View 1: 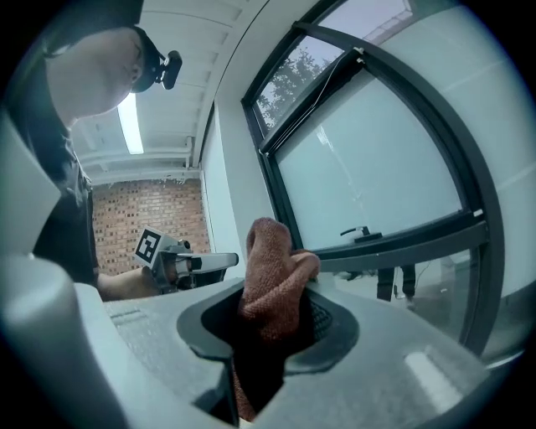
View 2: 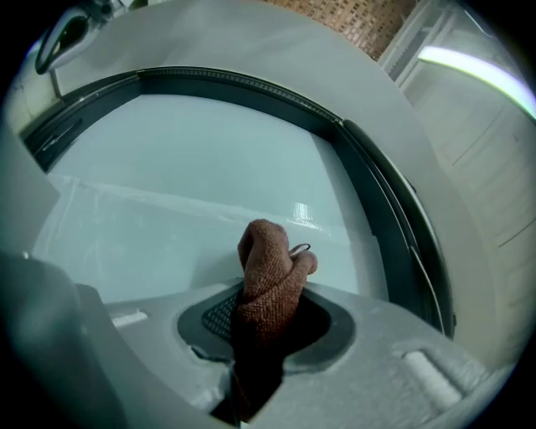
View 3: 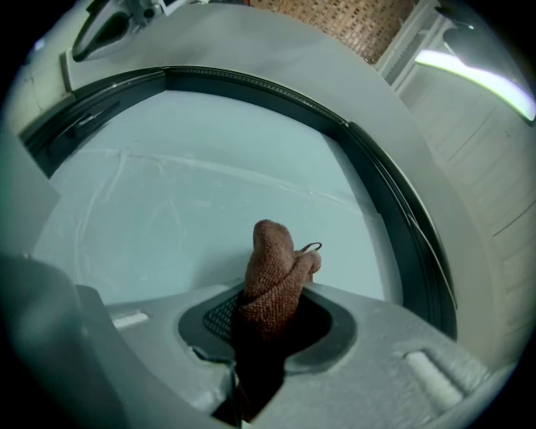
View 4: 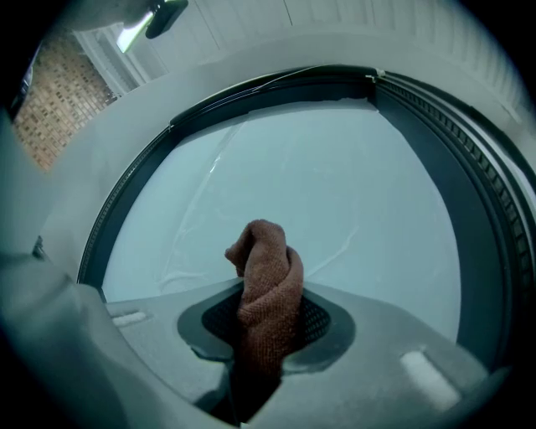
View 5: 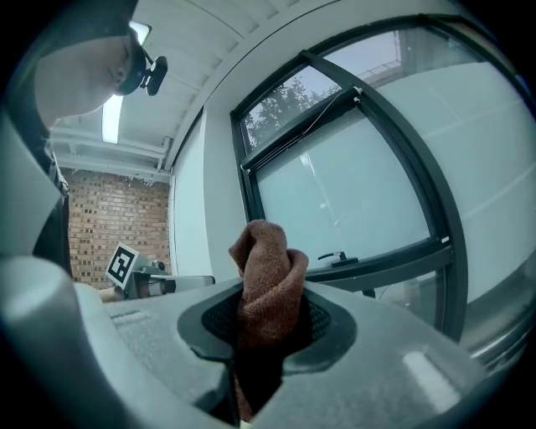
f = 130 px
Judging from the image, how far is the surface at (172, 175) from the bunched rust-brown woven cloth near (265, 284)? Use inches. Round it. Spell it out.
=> eighty-five inches
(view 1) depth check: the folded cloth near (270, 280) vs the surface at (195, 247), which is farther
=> the surface at (195, 247)
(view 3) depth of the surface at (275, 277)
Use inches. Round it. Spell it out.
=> three inches
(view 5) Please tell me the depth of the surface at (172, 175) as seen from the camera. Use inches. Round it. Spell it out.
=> sixty-two inches
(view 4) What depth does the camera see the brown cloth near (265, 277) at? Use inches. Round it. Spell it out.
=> three inches
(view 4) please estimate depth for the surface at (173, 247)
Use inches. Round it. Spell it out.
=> seven inches
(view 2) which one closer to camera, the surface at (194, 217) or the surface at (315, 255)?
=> the surface at (194, 217)
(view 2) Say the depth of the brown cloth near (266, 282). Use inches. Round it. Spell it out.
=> three inches
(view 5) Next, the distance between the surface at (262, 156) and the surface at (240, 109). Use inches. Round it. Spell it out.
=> thirty-six inches
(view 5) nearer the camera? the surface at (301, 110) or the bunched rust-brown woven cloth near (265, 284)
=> the bunched rust-brown woven cloth near (265, 284)
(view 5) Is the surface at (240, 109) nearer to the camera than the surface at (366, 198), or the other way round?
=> the surface at (366, 198)
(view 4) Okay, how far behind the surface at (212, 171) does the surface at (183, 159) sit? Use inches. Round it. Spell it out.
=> four inches
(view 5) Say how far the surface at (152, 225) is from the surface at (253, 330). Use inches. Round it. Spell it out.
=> eighty-two inches
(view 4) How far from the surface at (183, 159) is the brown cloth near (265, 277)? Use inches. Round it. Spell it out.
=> eighteen inches
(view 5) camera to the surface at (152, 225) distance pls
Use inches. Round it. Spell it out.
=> fifty-five inches
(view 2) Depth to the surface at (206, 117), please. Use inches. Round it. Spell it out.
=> nine inches
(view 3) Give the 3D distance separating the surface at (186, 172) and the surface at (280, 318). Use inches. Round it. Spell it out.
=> seven inches
